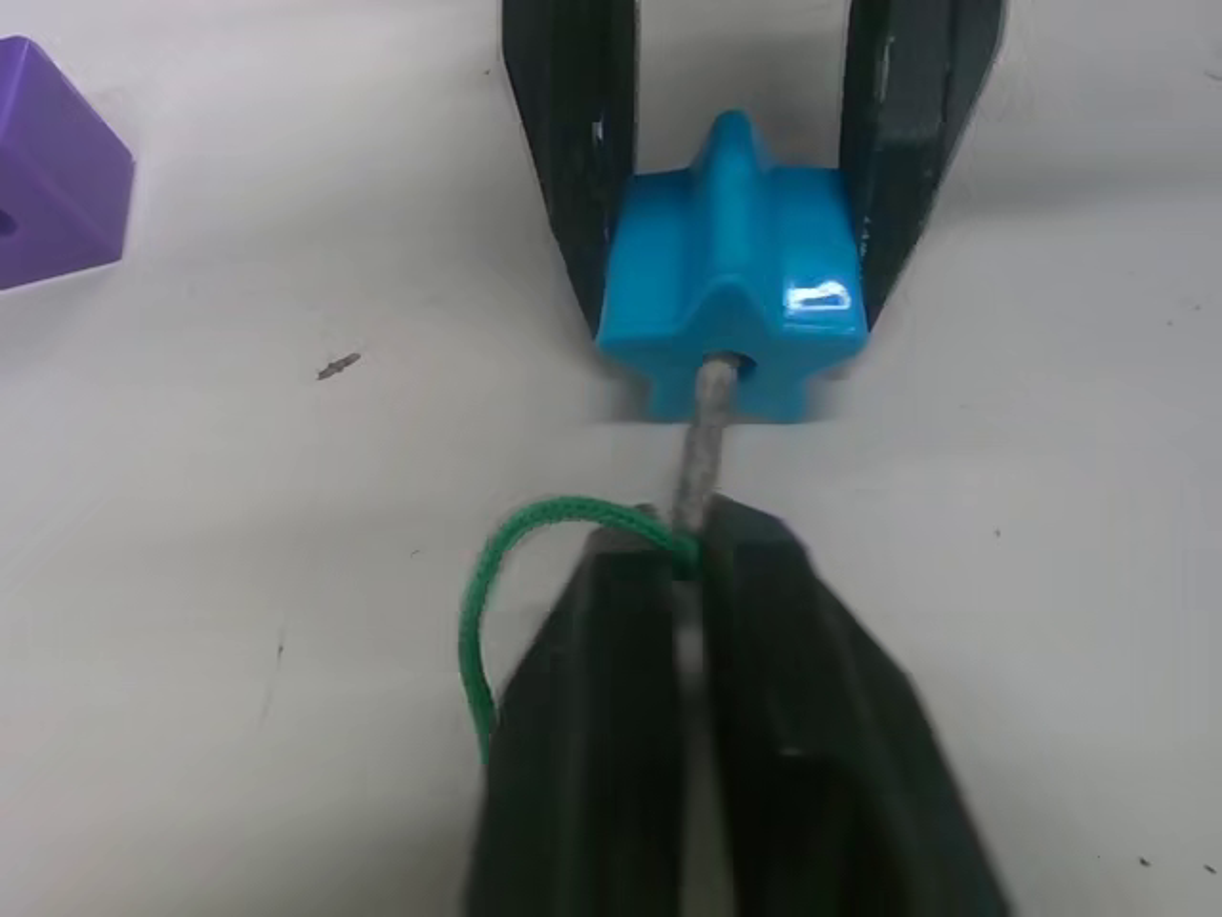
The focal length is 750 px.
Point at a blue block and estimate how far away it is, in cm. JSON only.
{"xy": [730, 287], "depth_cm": 8.7}
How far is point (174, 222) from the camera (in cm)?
14.8
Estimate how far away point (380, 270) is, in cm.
13.1
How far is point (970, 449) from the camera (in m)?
0.102
